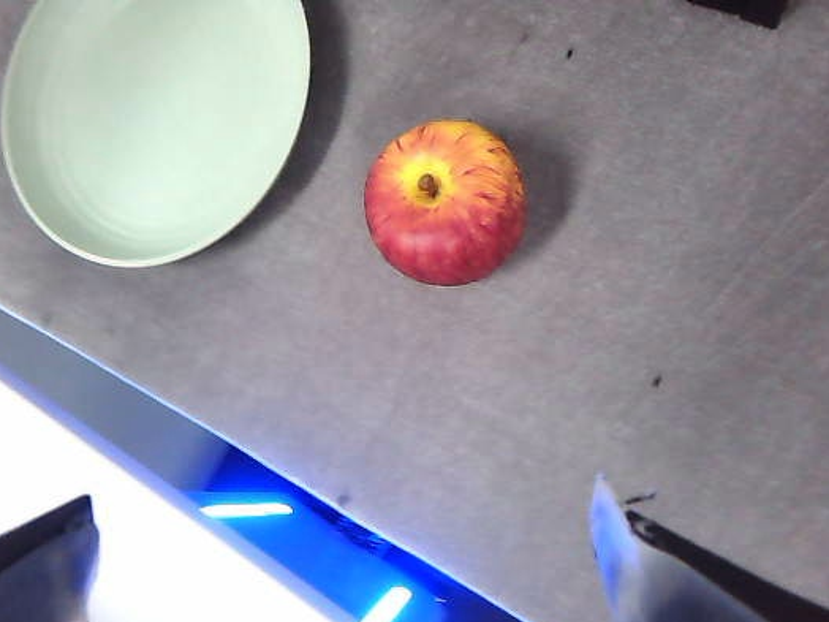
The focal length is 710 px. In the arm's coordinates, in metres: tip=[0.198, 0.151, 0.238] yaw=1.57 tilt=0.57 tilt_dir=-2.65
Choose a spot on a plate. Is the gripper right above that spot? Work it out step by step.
Plate: at (154, 119)
Where the gripper would land: (485, 486)
Offset right in the image ≈ -0.188 m
Offset up in the image ≈ 0.211 m
Image right, in the arm's axes = (cos(yaw), sin(yaw)) = (cos(1.57), sin(1.57)) = (0.001, 1.000)
Image up, in the arm's axes = (-sin(yaw), cos(yaw)) = (-1.000, 0.001)
Move = offset right × image right + offset up × image up = -0.188 × (0.001, 1.000) + 0.211 × (-1.000, 0.001) = (-0.211, -0.188) m
Target = tip + move = (0.198, 0.151) + (-0.211, -0.188) = (-0.013, -0.037) m
Length of the move = √((-0.211)² + (-0.188)²) = 0.283 m
Lined up (within 0.02 m)? 0.283 ≥ 0.02, so no
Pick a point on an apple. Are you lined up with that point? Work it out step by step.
Apple: at (443, 200)
Where the gripper would land: (485, 486)
Offset right in the image ≈ -0.009 m
Offset up in the image ≈ 0.123 m
Image right, in the arm's axes = (cos(yaw), sin(yaw)) = (cos(1.57), sin(1.57)) = (0.001, 1.000)
Image up, in the arm's axes = (-sin(yaw), cos(yaw)) = (-1.000, 0.001)
Move = offset right × image right + offset up × image up = -0.009 × (0.001, 1.000) + 0.123 × (-1.000, 0.001) = (-0.123, -0.009) m
Target = tip + move = (0.198, 0.151) + (-0.123, -0.009) = (0.075, 0.142) m
Length of the move = √((-0.123)² + (-0.009)²) = 0.123 m
Lined up (within 0.02 m)? 0.123 ≥ 0.02, so no
